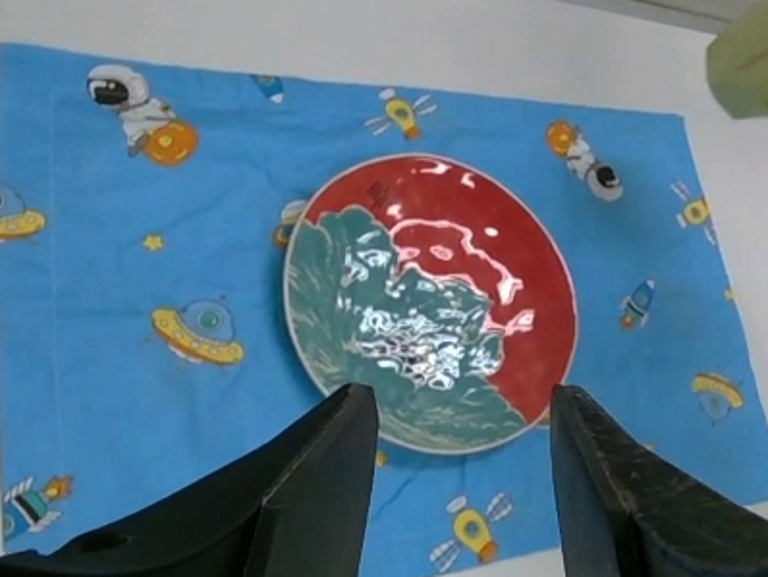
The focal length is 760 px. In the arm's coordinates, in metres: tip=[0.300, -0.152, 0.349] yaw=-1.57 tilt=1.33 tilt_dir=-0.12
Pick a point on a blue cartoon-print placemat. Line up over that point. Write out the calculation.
Blue cartoon-print placemat: at (155, 188)
Going straight down, the gripper lands at: (225, 557)
Offset right in the image ≈ -0.074 m
Offset up in the image ≈ 0.221 m
Image right, in the arm's axes = (cos(yaw), sin(yaw)) = (cos(-1.57), sin(-1.57)) = (0.001, -1.000)
Image up, in the arm's axes = (-sin(yaw), cos(yaw)) = (1.000, 0.001)
Move = offset right × image right + offset up × image up = -0.074 × (0.001, -1.000) + 0.221 × (1.000, 0.001) = (0.221, 0.074) m
Target = tip + move = (0.300, -0.152) + (0.221, 0.074) = (0.521, -0.078) m
Length of the move = √(0.221² + 0.074²) = 0.233 m
Lined up before the move (within 0.02 m)? 0.233 ≥ 0.02, so no
